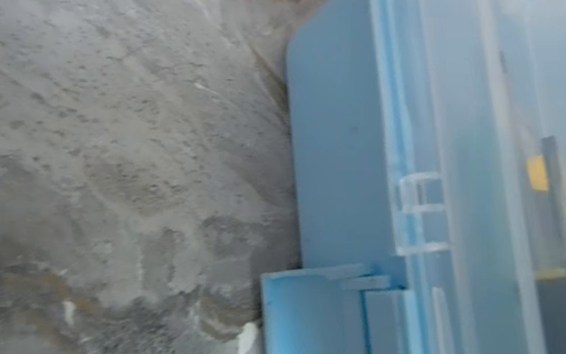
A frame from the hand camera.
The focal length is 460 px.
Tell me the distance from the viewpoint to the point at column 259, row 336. 0.182 meters
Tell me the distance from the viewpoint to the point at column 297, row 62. 0.202 meters
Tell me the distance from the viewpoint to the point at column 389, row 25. 0.148 meters
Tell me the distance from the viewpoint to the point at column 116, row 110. 0.172 meters
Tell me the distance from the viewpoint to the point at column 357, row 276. 0.157 meters
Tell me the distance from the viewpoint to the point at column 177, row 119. 0.182 meters
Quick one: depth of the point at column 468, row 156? 0.133 meters
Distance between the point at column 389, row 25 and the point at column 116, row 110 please 0.099 meters
